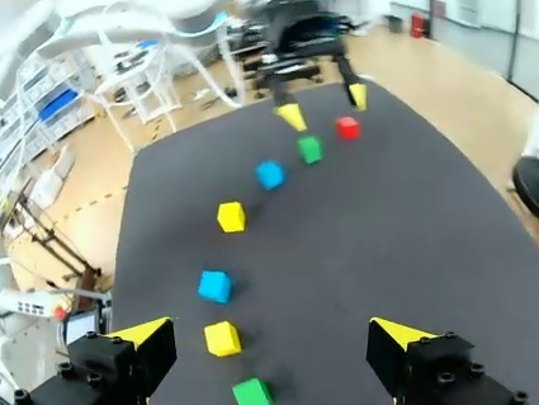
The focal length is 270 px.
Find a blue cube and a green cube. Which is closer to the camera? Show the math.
Blue cube: at (214, 285), depth ≈ 32.2 cm
Green cube: at (251, 392), depth ≈ 23.6 cm
Depths: 23.6 < 32.2
Closer to the camera: green cube
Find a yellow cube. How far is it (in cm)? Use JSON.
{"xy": [220, 335], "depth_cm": 28.0}
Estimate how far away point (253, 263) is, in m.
0.37
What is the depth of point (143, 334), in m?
0.09
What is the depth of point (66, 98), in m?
2.77
